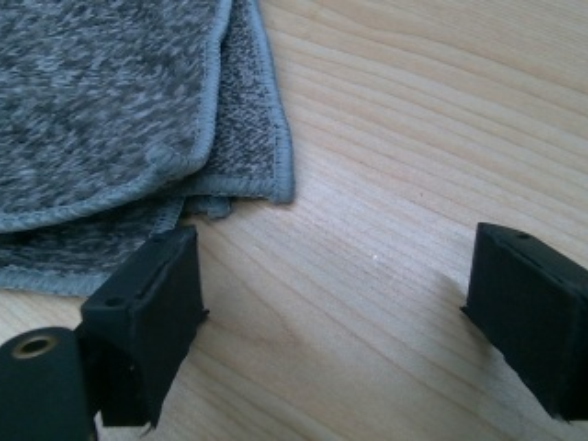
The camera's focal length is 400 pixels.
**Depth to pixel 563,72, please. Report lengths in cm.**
It's about 15 cm away.

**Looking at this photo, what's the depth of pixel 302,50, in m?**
I'd say 0.16 m.

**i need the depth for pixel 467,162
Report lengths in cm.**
Depth: 13 cm.

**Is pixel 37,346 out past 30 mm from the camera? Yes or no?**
yes

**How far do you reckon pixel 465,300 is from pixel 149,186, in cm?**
The distance is about 9 cm.

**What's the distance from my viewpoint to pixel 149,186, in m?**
Looks like 0.10 m.

